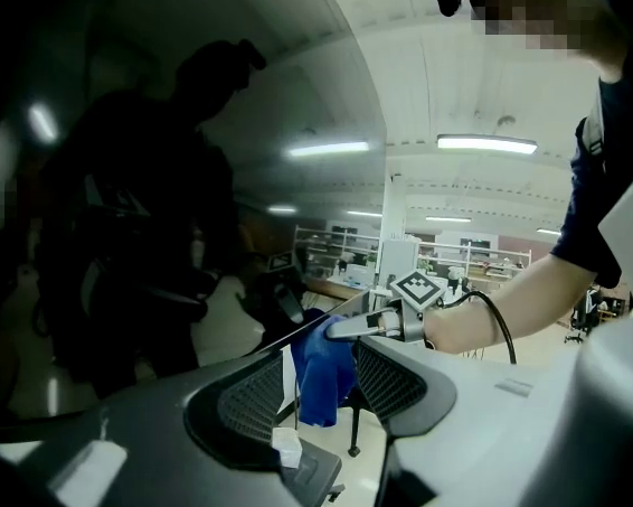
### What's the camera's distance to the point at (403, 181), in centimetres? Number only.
305.4

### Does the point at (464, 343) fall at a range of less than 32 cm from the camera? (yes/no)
Yes.

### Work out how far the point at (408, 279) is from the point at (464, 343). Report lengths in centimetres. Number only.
13.3

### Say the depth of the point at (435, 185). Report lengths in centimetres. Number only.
298.7

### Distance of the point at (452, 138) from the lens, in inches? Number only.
49.2

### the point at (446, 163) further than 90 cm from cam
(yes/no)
Yes.

